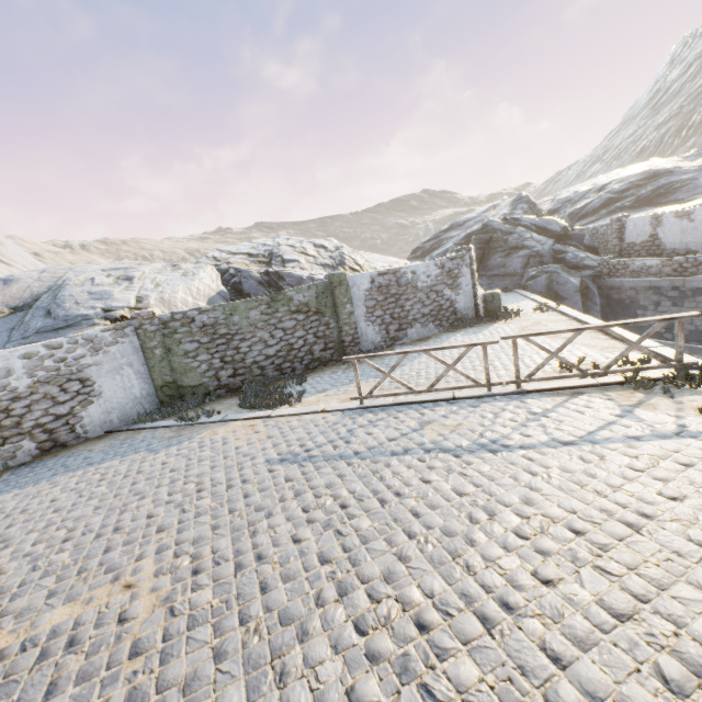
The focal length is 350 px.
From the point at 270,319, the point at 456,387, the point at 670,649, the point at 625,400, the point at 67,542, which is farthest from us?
the point at 270,319

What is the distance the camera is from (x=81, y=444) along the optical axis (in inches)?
384

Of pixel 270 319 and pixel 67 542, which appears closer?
pixel 67 542

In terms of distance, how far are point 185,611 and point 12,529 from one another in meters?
4.75

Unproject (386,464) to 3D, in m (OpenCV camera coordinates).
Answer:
(0.59, 1.89, 5.84)

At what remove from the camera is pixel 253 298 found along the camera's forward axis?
38.4ft

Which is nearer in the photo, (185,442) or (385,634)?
(385,634)

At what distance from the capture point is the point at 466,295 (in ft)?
48.9

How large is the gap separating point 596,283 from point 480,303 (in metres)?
8.53

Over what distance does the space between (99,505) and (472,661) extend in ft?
21.6

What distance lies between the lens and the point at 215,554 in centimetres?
457

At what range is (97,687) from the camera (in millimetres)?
3211

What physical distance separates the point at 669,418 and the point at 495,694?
5159mm

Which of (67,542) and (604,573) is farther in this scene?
(67,542)

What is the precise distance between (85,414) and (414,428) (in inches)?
368

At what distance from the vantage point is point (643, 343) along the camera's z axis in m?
8.50

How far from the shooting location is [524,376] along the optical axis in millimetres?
7551

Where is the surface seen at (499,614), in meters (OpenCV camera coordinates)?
(1.33, 2.36, 3.14)

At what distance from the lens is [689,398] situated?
599 cm

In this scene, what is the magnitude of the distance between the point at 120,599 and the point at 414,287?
12.3 metres

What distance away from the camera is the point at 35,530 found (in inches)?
235

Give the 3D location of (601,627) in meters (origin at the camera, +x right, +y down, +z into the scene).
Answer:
(2.06, 2.27, 2.88)

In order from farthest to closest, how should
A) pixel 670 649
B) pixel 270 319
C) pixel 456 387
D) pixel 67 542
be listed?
pixel 270 319
pixel 456 387
pixel 67 542
pixel 670 649
